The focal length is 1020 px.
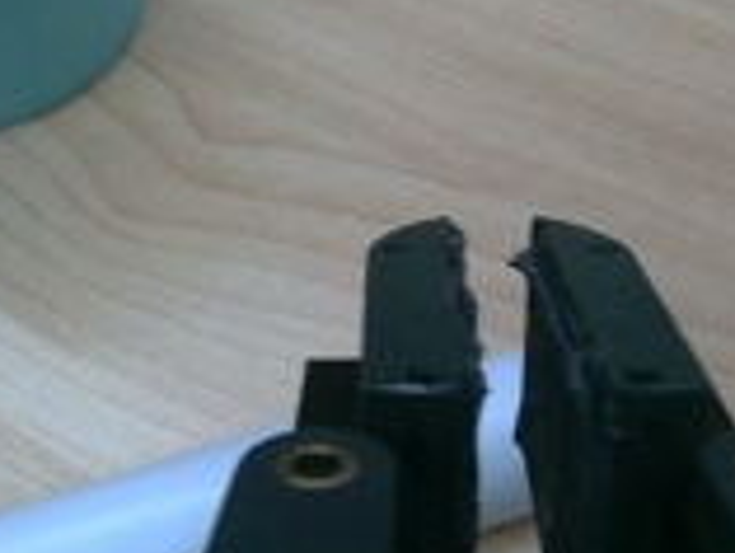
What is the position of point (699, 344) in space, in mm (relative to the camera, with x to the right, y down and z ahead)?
(60, 12, 183)

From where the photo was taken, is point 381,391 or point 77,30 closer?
point 381,391

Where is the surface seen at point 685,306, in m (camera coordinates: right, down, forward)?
(0.059, 0.006, 0.187)

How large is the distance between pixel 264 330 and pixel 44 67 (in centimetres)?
7.9

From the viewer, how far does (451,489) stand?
7.7 cm

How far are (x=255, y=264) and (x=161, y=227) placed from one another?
22 mm

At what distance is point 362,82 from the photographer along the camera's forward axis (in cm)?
22.6

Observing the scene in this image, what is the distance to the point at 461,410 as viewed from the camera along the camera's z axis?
0.249 feet

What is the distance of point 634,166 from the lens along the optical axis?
0.206 metres

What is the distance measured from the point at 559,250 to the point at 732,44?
15.0cm

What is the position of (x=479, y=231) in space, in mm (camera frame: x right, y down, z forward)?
(22, -9, 201)

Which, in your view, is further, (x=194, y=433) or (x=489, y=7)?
(x=489, y=7)

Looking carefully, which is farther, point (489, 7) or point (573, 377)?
point (489, 7)

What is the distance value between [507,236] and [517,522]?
0.057 metres

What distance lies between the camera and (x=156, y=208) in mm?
212

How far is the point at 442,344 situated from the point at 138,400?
119 mm

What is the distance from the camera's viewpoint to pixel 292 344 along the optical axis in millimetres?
192

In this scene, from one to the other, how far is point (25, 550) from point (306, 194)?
0.089 meters

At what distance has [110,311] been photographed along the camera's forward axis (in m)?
0.200

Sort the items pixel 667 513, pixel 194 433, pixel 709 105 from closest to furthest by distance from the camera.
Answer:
pixel 667 513 < pixel 194 433 < pixel 709 105

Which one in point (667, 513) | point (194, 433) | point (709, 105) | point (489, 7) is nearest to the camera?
point (667, 513)

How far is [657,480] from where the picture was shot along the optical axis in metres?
0.074

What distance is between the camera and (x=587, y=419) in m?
0.077
